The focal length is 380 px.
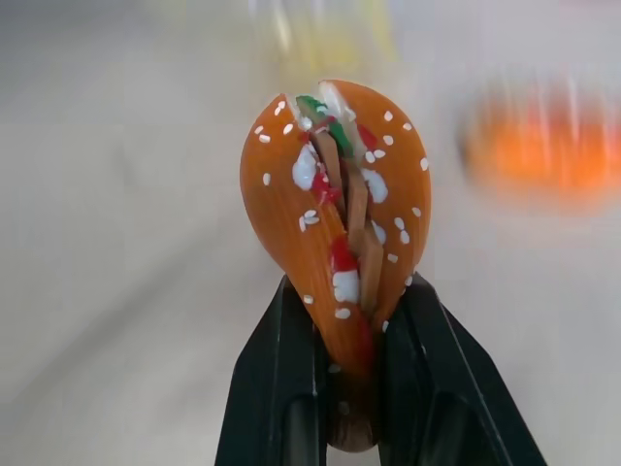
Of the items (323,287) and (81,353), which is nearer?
(323,287)

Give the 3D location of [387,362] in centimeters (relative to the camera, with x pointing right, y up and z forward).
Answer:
(1.3, -2.1, 6.2)

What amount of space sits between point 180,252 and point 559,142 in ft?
0.605

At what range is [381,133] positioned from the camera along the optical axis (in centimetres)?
7.6

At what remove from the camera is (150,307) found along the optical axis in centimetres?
16.0

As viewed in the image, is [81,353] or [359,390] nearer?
[359,390]

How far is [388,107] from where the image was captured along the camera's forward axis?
8.1cm

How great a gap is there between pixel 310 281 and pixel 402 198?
2.3 centimetres

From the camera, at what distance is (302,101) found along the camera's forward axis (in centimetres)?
8.3

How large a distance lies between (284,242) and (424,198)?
0.029 m

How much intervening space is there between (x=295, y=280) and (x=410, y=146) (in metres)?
0.036

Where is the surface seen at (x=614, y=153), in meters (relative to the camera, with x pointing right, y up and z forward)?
(0.142, 0.037, 0.173)

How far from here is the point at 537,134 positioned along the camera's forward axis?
184 millimetres

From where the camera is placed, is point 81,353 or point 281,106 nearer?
point 281,106

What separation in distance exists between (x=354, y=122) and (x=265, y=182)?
0.022 meters

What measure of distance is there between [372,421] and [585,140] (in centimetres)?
18.2

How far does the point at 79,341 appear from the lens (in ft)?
0.499

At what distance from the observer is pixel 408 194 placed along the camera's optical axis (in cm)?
7.2

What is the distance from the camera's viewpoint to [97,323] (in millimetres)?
156

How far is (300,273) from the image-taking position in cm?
6.8

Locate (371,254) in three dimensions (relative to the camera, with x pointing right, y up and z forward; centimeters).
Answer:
(1.1, -0.3, 6.5)
